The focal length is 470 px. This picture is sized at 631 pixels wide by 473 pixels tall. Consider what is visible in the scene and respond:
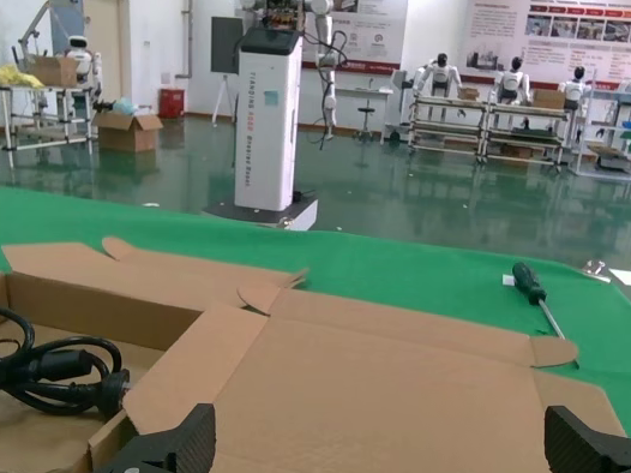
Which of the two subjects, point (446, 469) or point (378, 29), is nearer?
point (446, 469)

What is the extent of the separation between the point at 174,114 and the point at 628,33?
20.137ft

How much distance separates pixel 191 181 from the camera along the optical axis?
4.223 metres

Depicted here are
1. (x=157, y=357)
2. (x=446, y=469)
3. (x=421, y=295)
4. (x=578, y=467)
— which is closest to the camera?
(x=578, y=467)

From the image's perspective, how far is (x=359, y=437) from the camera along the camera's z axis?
33.5 centimetres

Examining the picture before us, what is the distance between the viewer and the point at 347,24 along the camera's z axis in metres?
6.217

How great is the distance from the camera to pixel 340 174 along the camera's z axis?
4756 mm

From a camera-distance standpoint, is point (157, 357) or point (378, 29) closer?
point (157, 357)

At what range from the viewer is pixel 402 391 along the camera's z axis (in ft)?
1.275

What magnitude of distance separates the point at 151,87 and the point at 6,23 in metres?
1.910

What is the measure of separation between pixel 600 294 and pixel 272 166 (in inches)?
79.16

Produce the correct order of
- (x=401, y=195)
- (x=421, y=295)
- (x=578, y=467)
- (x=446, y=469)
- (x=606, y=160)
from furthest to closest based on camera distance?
1. (x=606, y=160)
2. (x=401, y=195)
3. (x=421, y=295)
4. (x=446, y=469)
5. (x=578, y=467)

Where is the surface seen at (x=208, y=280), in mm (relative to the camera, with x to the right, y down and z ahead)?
(-134, 55, 603)

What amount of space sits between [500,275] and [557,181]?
198.61 inches

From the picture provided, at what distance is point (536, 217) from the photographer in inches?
151.39

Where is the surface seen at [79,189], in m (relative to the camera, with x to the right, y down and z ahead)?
(-1.881, -0.381, 3.846)

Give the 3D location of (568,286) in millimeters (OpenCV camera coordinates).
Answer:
(380, 75, 685)

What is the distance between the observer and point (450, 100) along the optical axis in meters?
5.744

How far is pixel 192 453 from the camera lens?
0.445ft

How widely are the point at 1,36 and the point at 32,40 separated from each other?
0.279m

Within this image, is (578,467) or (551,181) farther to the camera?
(551,181)

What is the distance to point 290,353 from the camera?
430 mm

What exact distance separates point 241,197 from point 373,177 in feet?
7.864
